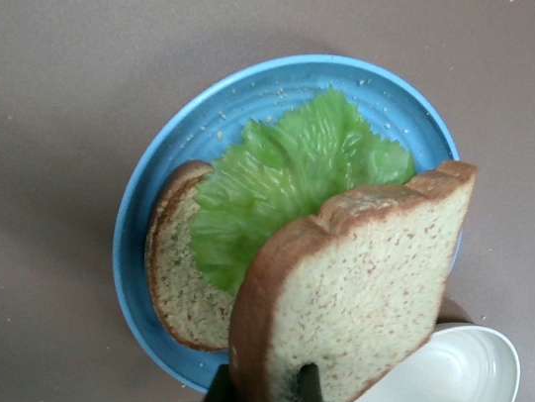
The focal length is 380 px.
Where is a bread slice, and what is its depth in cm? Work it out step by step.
Pixel: (340, 294)
Edges: (234, 382), (473, 186)
Apparent size = sqrt((473 - 234)^2 + (382 - 186)^2) = 309 px
Physical size: about 12.6 cm
Depth = focal length * physical size / apparent size = 380 * 12.6 / 309 = 15.5 cm
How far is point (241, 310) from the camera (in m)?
0.14
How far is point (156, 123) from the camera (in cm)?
18.0
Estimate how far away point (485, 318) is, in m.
0.33
